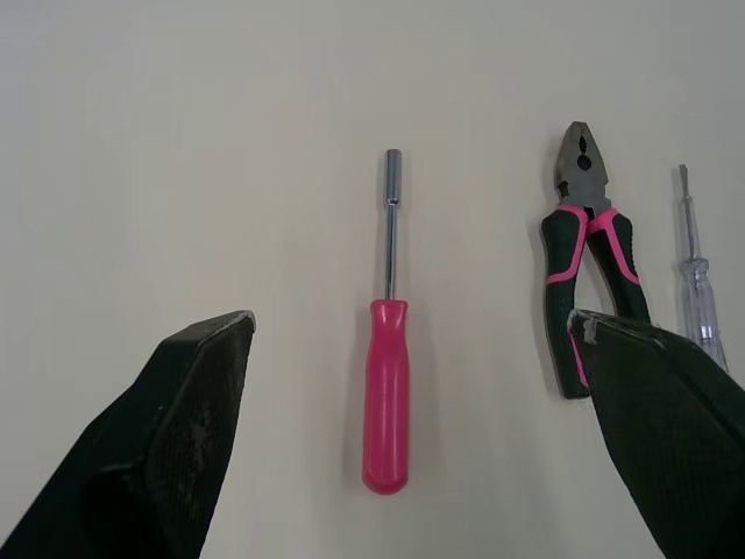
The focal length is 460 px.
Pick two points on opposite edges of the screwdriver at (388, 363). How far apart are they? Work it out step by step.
Physical span ≈ 17.8 cm
Endpoints: (385, 494), (393, 149)
Apparent span = √((393 - 385)² + (494 - 149)²) = 345 px
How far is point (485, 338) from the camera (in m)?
0.239
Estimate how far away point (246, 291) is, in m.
0.238
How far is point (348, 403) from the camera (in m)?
0.224
